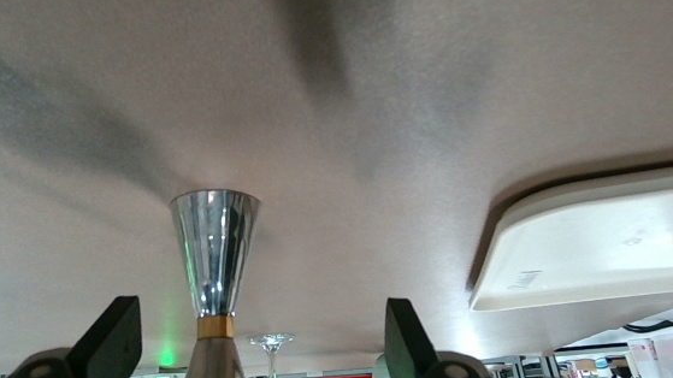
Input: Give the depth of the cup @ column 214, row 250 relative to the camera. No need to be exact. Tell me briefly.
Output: About 19 centimeters.
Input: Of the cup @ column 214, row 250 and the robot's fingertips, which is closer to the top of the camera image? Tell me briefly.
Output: The cup @ column 214, row 250 is nearer the top of the camera image than the robot's fingertips.
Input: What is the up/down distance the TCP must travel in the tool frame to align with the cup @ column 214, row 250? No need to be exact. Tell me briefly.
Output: Move 2 centimeters up.
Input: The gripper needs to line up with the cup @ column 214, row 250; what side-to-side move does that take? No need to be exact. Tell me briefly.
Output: That's 2 centimeters left.
